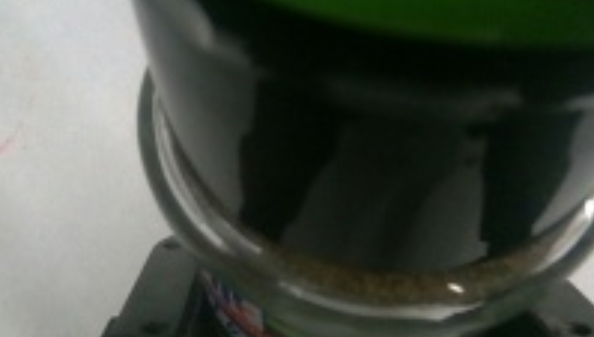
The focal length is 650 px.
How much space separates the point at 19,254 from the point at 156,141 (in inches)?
4.10

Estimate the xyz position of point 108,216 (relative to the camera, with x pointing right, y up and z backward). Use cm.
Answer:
(-4.1, -1.0, -14.0)

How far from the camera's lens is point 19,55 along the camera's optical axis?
0.167m

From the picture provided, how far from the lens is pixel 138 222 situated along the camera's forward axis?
140 mm

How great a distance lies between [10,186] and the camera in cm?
14.4

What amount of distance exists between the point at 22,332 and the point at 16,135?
0.050m

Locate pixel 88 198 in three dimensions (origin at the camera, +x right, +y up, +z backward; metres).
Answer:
(-0.046, -0.007, -0.143)

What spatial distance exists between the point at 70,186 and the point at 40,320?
0.032 metres

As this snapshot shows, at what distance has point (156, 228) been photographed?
0.455ft

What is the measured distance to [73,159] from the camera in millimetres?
149

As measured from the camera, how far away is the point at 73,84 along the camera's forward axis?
0.161 m

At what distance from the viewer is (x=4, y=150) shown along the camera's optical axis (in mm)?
150

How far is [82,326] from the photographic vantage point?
12.6 cm
